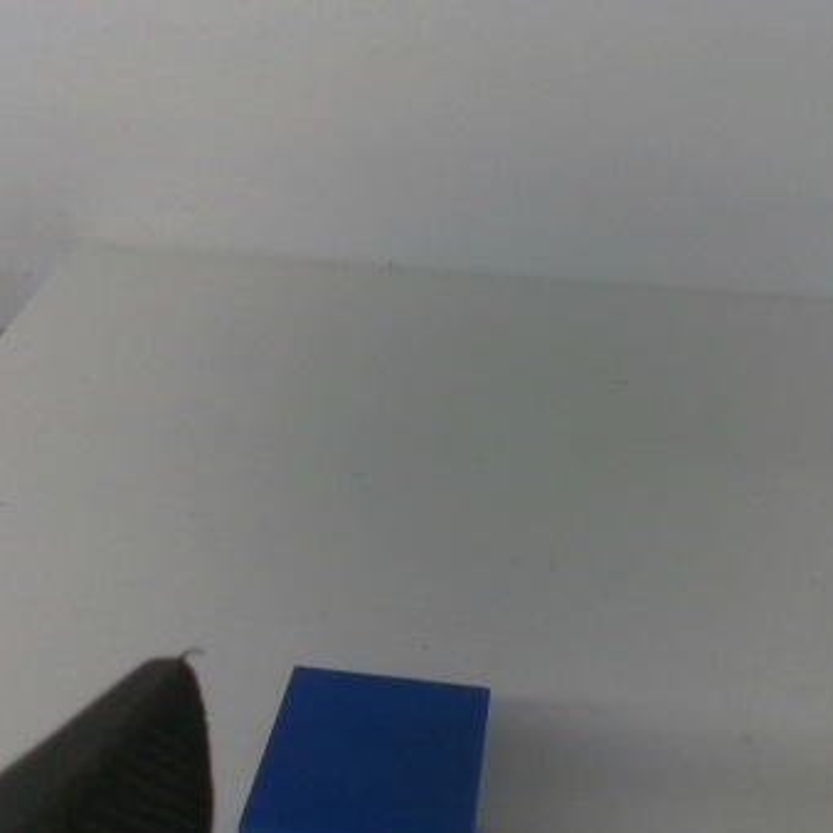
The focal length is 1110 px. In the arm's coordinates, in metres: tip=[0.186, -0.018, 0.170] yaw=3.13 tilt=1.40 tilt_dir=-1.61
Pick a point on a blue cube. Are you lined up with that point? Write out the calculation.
Blue cube: at (368, 777)
Spot straight below the gripper: below the image
Gap right in the image ≈ -0.025 m
Gap up in the image ≈ 0.093 m
Image right, in the arm's axes = (cos(yaw), sin(yaw)) = (cos(3.13), sin(3.13)) = (-1.000, 0.012)
Image up, in the arm's axes = (-sin(yaw), cos(yaw)) = (-0.012, -1.000)
Move = gap right × image right + gap up × image up = -0.025 × (-1.000, 0.012) + 0.093 × (-0.012, -1.000) = (0.024, -0.093) m
New position = tip + move = (0.186, -0.018) + (0.024, -0.093) = (0.210, -0.111) m
Length of the move = √(0.024² + (-0.093)²) = 0.096 m
Lined up (within 0.02 m)? 0.096 ≥ 0.02, so no
